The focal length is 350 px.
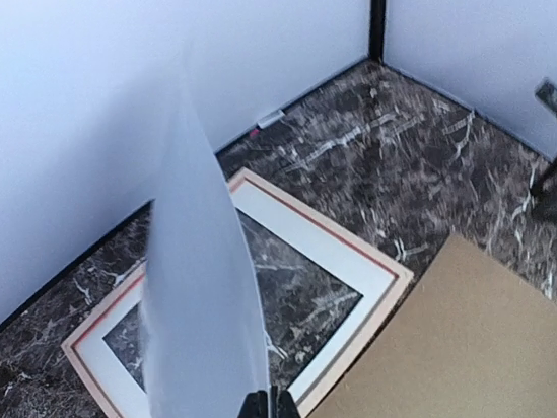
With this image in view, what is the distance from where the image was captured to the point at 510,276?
1.463ft

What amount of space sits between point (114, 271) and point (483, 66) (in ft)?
2.80

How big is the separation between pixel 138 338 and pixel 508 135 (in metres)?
0.80

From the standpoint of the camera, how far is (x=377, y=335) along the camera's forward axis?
0.43 metres

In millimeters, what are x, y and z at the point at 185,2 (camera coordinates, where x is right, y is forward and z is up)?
(-140, 459, 320)

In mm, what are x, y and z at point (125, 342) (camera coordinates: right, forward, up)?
(-229, 461, -200)

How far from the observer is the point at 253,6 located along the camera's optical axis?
54.5cm

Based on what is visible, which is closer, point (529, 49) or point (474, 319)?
point (474, 319)

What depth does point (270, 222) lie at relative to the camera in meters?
0.55

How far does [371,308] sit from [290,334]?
4.58 inches

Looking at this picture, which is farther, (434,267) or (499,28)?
(499,28)

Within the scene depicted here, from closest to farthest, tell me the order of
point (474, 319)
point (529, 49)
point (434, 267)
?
point (474, 319)
point (434, 267)
point (529, 49)

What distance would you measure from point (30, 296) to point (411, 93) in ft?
2.96

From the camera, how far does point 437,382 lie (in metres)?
0.38

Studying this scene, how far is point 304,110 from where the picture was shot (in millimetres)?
715

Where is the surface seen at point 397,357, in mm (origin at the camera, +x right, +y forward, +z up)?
(157, 408, -192)

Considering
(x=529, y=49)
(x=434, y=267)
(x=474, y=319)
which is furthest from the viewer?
(x=529, y=49)

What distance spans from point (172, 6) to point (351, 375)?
0.58 m

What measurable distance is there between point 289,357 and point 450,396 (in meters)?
0.22

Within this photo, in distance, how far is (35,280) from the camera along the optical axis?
0.53 m

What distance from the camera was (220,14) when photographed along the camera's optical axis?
20.22 inches

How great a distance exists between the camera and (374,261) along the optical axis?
19.31 inches

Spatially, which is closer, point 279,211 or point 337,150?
point 279,211
